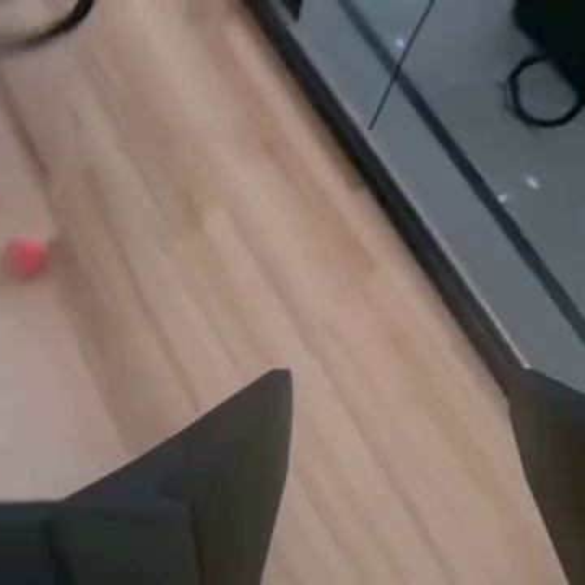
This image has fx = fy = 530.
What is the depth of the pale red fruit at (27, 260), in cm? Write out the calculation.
Real size ≈ 2.9 cm
Endpoints: (27, 236), (27, 278)
Apparent size = 278 − 236 = 42 px
Depth = focal length × real size ÷ apparent size = 530 × 2.9 ÷ 42 = 36.6 cm
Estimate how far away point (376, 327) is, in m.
0.44
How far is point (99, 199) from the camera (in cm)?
40.0
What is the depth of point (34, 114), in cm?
41.1
